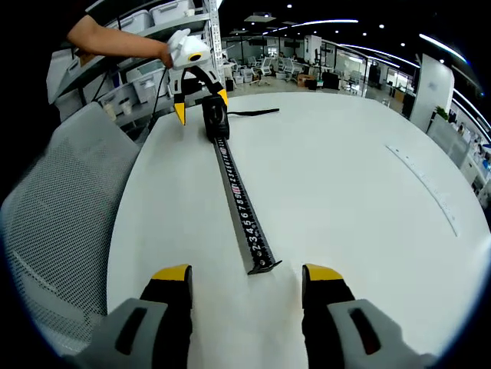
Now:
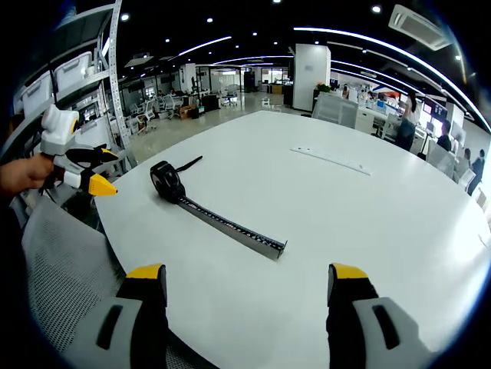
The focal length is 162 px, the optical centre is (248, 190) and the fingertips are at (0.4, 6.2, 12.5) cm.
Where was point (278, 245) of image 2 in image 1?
[266, 258]
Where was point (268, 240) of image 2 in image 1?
[262, 240]
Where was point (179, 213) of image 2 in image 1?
[209, 153]
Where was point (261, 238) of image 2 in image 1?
[256, 232]
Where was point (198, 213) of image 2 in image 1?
[221, 159]
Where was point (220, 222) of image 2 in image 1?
[230, 180]
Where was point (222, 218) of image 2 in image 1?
[238, 177]
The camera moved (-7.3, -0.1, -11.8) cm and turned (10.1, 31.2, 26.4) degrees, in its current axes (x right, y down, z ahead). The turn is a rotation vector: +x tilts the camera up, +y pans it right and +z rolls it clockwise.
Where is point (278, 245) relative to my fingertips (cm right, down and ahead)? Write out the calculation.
In image 1: (266, 258)
Lens distortion: small
Corrected for the turn = (266, 258) rotated by (-10.1, -31.2, -26.4) degrees = (215, 302)
Disparity in x = 215 - 278 = -63 px
Pixels from centre = 215 - 248 = -33 px
Depth = (focal length * move right - pixels from centre * move ahead) / disparity = (162 * (-7.3) - (-33) * (-11.8)) / (-63) = (-1182.6 - 389.4) / (-63) = -1572 / (-63) = 25.0 cm
Right of the camera: about 4.9 cm
Down from the camera: about 9.0 cm
Offset = (right, down, depth) - fingertips = (4.9, 9.0, 25.0) - (0.4, 6.2, 12.5) = (4.5, 2.8, 12.5) cm
Is that point where the fingertips would close? no
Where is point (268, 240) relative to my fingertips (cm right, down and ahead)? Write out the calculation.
In image 1: (262, 240)
Lens distortion: small
Corrected for the turn = (262, 240) rotated by (-10.1, -31.2, -26.4) degrees = (202, 286)
Disparity in x = 202 - 268 = -66 px
Pixels from centre = 202 - 248 = -46 px
Depth = (focal length * move right - pixels from centre * move ahead) / disparity = (162 * (-7.3) - (-46) * (-11.8)) / (-66) = (-1182.6 - 542.8) / (-66) = -1725.4 / (-66) = 26.1 cm
Right of the camera: about 3.4 cm
Down from the camera: about 8.4 cm
Offset = (right, down, depth) - fingertips = (3.4, 8.4, 26.1) - (0.4, 6.2, 12.5) = (3.0, 2.2, 13.6) cm
Is that point where the fingertips would close? no
